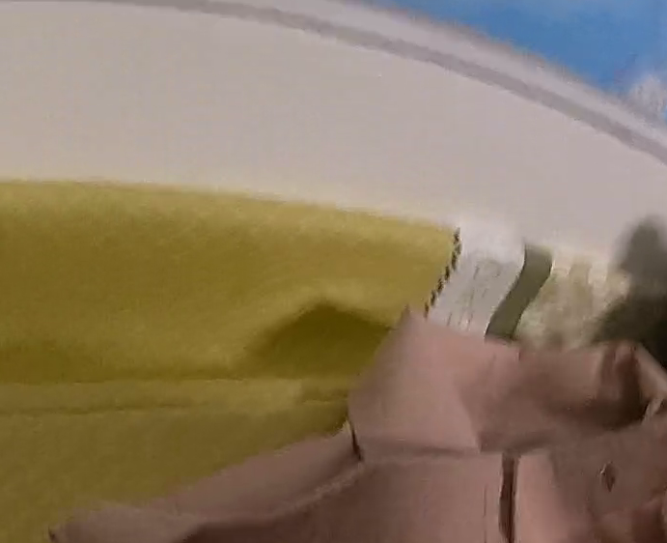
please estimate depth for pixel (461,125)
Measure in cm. 28.6
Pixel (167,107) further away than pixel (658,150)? nope
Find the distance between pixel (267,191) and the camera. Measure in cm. 28.7
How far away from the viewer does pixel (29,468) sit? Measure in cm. 21.1
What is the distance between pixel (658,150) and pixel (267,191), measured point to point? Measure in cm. 23.5
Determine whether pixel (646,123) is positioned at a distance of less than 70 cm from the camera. yep
